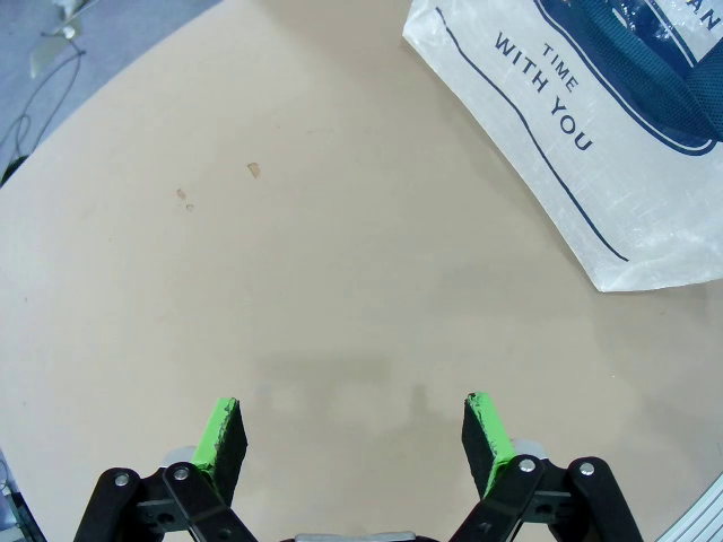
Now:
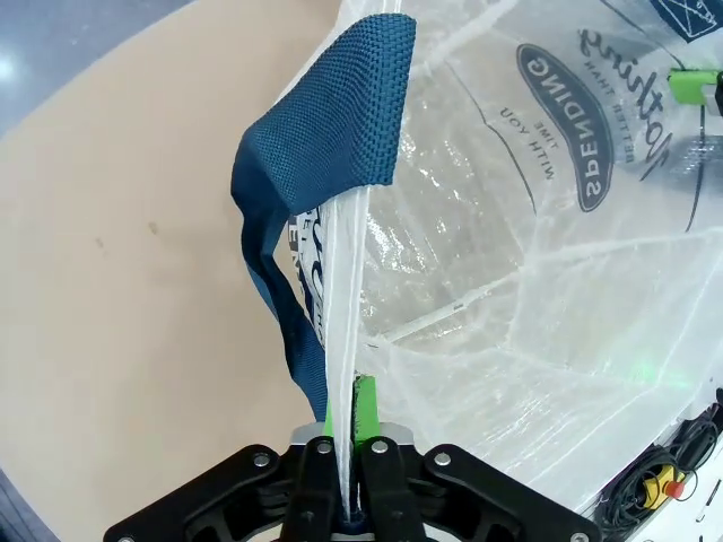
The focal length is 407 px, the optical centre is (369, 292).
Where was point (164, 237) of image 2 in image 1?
[262, 179]
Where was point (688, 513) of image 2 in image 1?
out of view
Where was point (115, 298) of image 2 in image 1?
[192, 259]
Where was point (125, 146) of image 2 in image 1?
[219, 88]
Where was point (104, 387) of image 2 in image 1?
[164, 384]
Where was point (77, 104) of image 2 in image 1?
[165, 58]
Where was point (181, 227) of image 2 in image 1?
[284, 165]
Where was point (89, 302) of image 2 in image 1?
[158, 266]
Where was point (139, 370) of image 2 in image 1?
[215, 359]
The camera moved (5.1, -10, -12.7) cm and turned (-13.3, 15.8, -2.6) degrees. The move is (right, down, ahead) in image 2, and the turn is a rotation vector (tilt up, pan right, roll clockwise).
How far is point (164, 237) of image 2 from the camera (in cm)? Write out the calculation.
In image 1: (262, 179)
Lens distortion: too large to triangulate
Depth by eye ≈ 36.1 cm
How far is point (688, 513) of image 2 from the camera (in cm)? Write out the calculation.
In image 1: out of view, so can't triangulate
Depth by eye ≈ 69.3 cm
